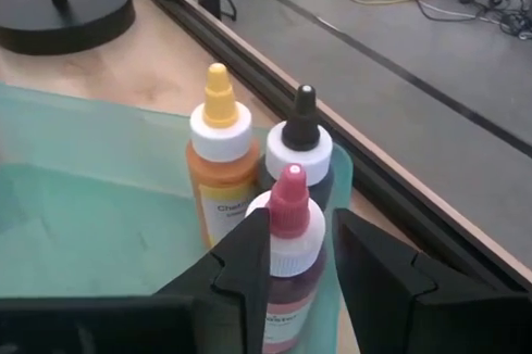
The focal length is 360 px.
Q1. Determine the left-right offset of the orange bottle from the fingertips. I need it in meters.
A1. left: 0.030

Q2. What is the vertical displacement of the red cap from the gripper axis in the gripper's frame in meters?
A2. up: 0.004

Q3. How much more forward travel do the fingers need to be level with the teal tray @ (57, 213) in meters? Number only.
A3. 0.106

Q4. Is the teal tray to your left, gripper-wise? Yes or no?
A4. yes

Q5. by how far is the orange bottle above or below the gripper axis in the wrist cam image
I need it in meters.
A5. up: 0.009

